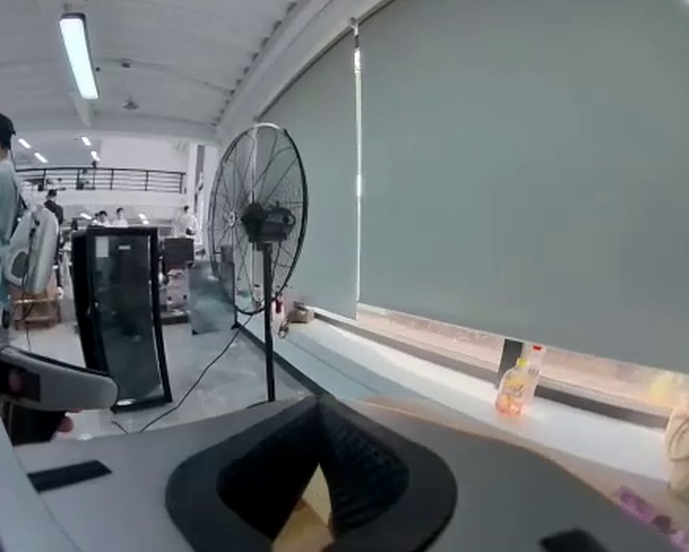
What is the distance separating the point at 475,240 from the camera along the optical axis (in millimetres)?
906

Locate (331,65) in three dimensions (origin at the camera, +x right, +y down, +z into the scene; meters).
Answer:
(-0.060, -1.607, 1.476)

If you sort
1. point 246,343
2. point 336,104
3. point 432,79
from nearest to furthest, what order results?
1. point 432,79
2. point 336,104
3. point 246,343

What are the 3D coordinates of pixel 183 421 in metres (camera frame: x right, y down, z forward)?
(-0.881, 0.821, 1.024)

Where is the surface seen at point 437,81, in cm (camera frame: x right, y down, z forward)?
(46.4, -92.7, 93.3)

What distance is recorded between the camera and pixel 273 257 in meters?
1.05

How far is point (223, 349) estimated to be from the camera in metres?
2.08

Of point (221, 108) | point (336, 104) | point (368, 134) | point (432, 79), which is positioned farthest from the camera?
point (221, 108)

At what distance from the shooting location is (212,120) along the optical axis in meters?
3.00

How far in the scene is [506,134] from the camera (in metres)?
0.76

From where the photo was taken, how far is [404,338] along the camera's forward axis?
1.35 metres

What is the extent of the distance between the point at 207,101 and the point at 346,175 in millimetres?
2736

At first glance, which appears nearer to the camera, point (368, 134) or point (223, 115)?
point (368, 134)

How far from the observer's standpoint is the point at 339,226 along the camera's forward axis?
1.52 m

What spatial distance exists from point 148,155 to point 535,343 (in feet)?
18.51

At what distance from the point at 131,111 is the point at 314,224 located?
343.2 cm

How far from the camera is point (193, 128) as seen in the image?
2.94 metres

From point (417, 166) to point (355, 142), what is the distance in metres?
0.50

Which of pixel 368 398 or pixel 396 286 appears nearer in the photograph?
pixel 368 398

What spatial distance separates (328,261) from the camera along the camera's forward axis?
5.304ft

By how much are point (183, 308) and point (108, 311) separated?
218.0 cm

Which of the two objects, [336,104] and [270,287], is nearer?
[270,287]

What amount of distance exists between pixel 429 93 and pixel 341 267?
1.09m
